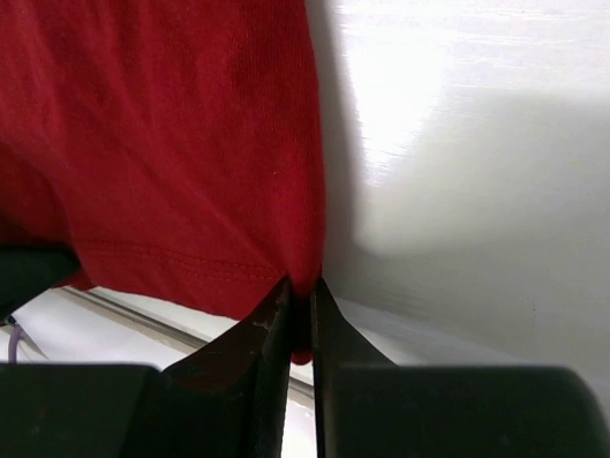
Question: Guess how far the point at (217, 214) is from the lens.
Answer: About 14.2 cm

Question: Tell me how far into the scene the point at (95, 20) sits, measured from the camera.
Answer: About 12.5 cm

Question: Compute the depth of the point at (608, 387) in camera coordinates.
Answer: About 11.1 cm

